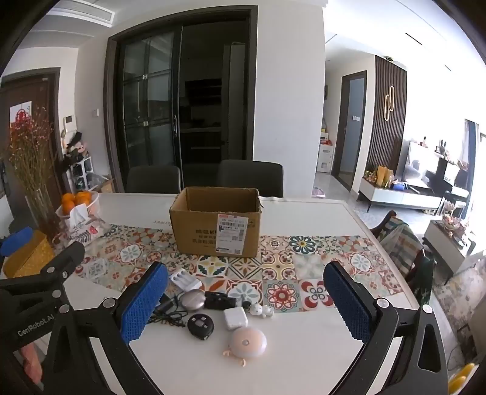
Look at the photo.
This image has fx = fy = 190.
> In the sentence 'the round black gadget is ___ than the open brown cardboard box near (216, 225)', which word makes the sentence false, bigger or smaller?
Bigger.
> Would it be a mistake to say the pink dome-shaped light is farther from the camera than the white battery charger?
Yes.
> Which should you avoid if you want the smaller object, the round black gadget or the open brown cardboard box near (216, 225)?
The open brown cardboard box.
